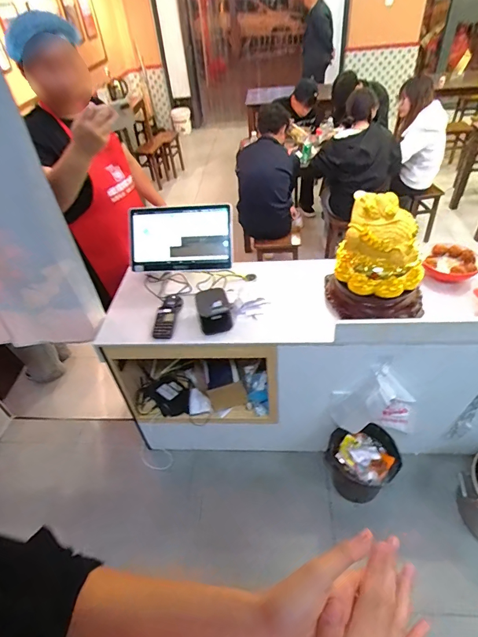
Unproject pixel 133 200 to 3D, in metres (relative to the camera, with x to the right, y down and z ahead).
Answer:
(-0.454, -0.507, 1.615)

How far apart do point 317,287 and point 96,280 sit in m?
0.91

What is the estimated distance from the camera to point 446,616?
1224 mm

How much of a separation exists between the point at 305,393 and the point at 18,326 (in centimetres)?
108.9

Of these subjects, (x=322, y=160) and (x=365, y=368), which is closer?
(x=365, y=368)

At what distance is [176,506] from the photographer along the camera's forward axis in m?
1.70

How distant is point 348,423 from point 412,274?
1.985ft

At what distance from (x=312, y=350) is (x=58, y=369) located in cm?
179.6

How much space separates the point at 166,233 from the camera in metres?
1.33

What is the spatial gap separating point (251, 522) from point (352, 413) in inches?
27.55

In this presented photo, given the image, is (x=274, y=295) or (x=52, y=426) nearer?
(x=274, y=295)

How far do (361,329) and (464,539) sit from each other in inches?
37.89

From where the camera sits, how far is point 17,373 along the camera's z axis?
2.40m

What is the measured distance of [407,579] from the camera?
403 mm

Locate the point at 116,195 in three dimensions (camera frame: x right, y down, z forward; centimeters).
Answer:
(-50.5, -50.8, 154.2)

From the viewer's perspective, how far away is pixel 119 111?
3.534 feet

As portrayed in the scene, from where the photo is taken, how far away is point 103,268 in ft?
5.04

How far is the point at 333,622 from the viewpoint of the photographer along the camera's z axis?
33.9cm

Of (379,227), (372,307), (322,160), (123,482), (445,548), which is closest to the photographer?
(379,227)

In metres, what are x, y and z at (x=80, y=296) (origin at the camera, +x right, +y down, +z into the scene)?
(-0.554, -0.078, 1.308)

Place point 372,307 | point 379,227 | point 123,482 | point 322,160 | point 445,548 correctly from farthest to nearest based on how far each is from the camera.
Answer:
point 322,160 → point 123,482 → point 445,548 → point 372,307 → point 379,227

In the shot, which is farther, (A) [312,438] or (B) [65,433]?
(B) [65,433]

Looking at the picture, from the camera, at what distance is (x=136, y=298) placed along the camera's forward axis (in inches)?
58.34
